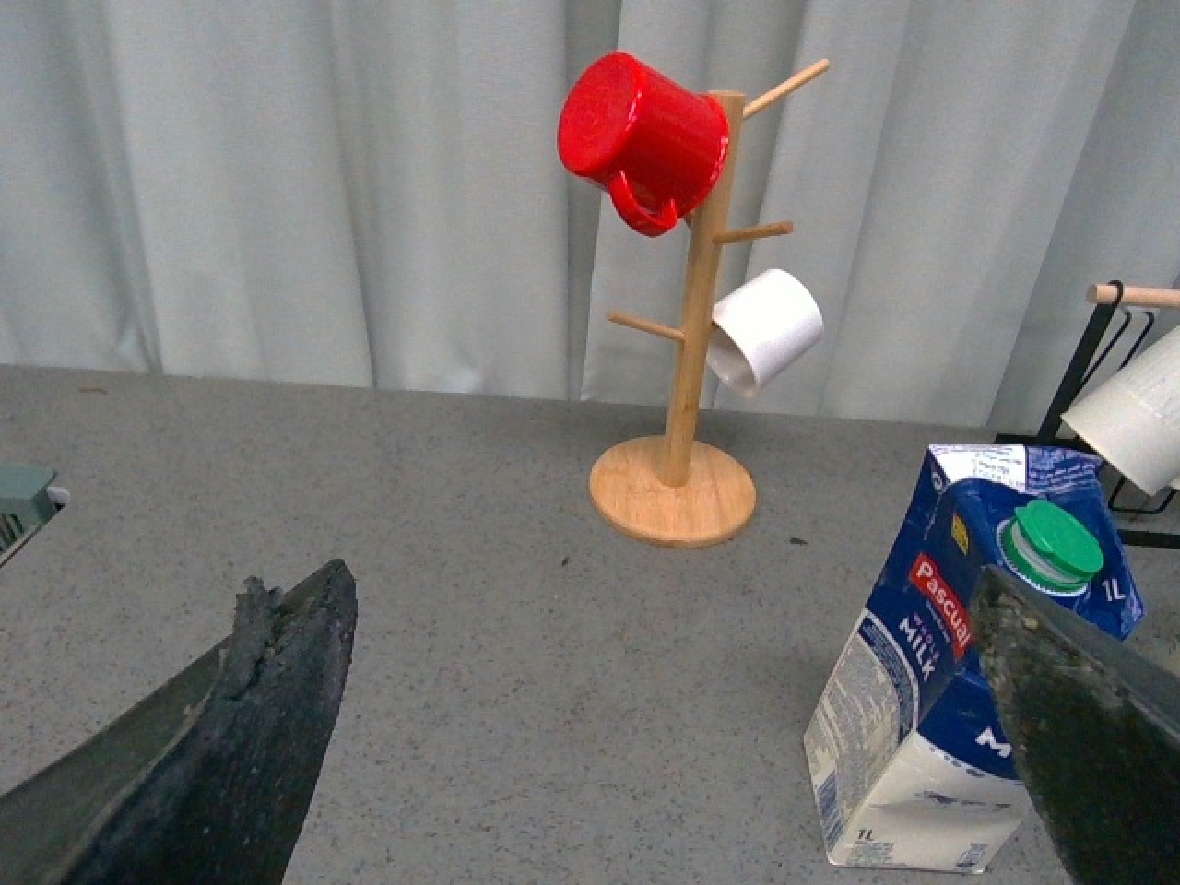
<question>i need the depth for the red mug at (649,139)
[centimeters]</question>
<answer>37.6cm</answer>
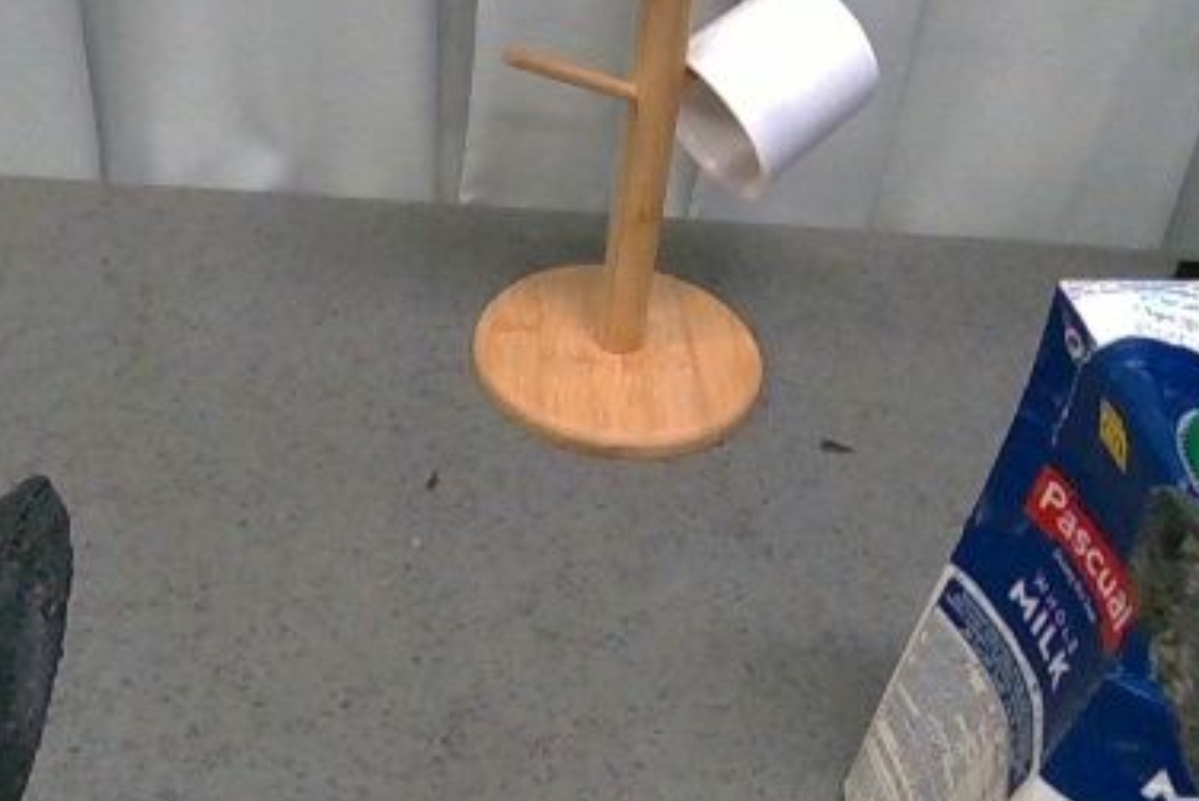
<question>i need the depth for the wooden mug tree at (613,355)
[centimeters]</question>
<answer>56.9cm</answer>
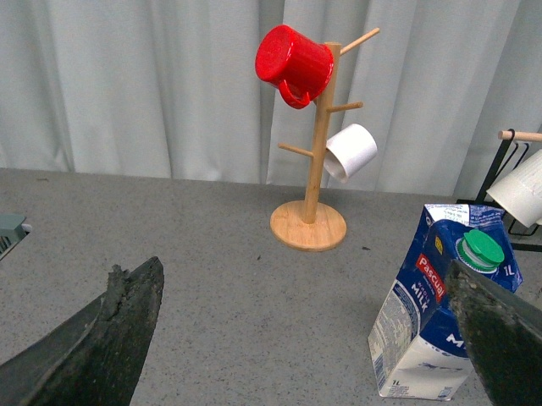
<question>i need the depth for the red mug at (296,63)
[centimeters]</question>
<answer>37.7cm</answer>
